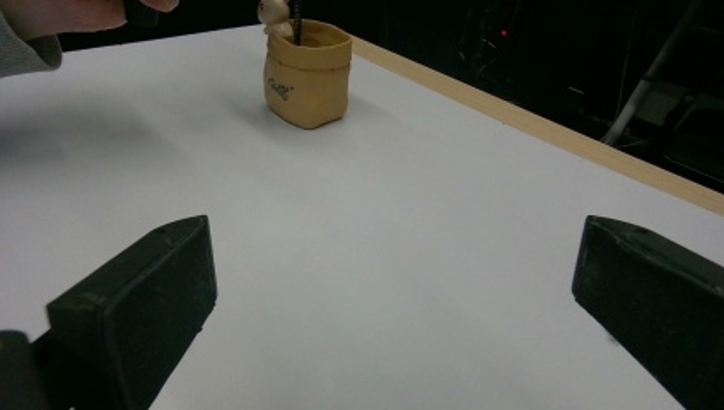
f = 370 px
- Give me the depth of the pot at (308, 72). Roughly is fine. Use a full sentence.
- Looking through the camera, the pot at (308, 72) is about 312mm away.
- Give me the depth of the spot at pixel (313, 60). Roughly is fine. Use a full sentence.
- Looking through the camera, the spot at pixel (313, 60) is about 305mm away.
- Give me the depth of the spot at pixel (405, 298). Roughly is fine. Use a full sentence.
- Looking through the camera, the spot at pixel (405, 298) is about 216mm away.
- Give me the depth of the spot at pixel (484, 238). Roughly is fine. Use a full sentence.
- Looking through the camera, the spot at pixel (484, 238) is about 259mm away.
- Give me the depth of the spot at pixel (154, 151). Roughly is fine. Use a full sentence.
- Looking through the camera, the spot at pixel (154, 151) is about 302mm away.
